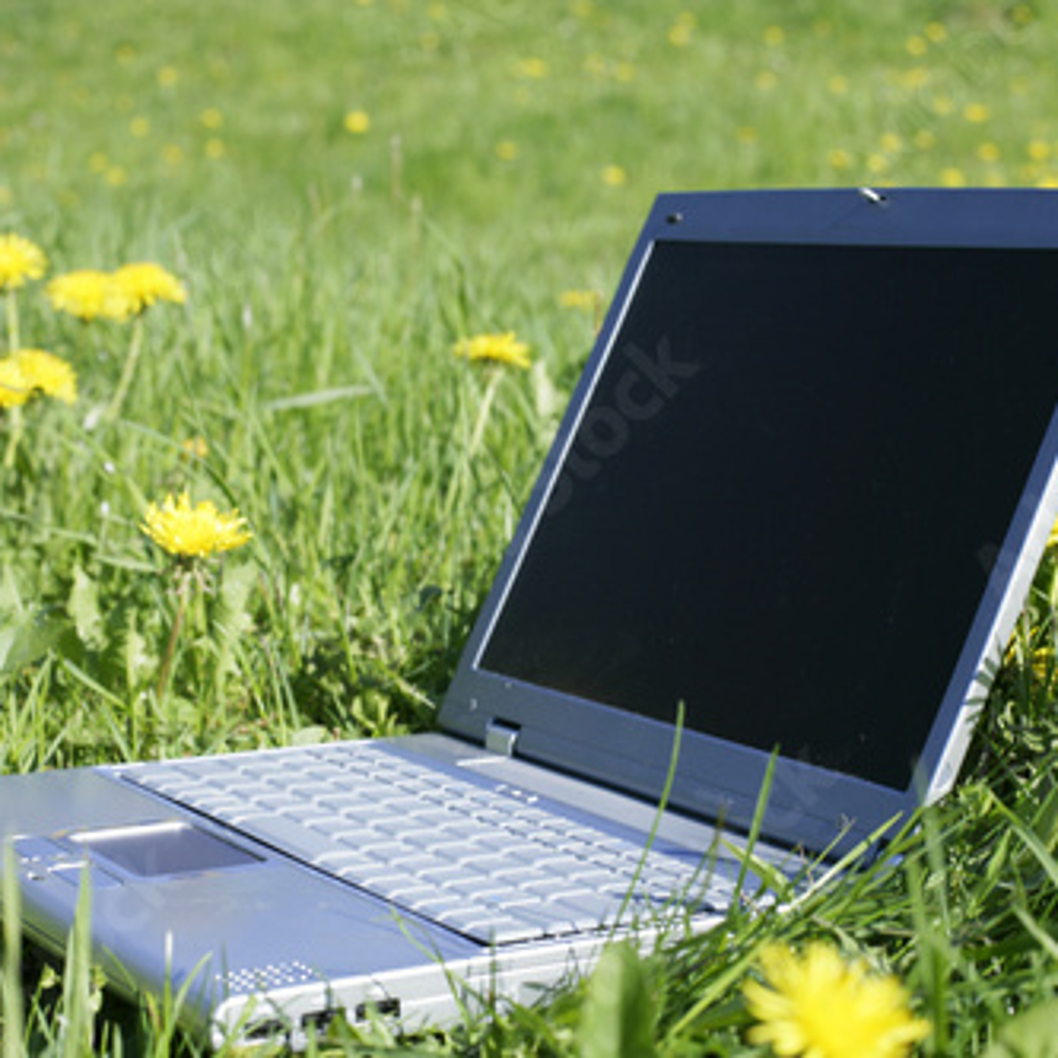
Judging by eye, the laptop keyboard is 0.954 meters from the camera.
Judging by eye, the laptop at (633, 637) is 1.050 meters from the camera.
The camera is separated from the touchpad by 0.960 meters.
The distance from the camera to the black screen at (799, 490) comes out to 1.012 meters.
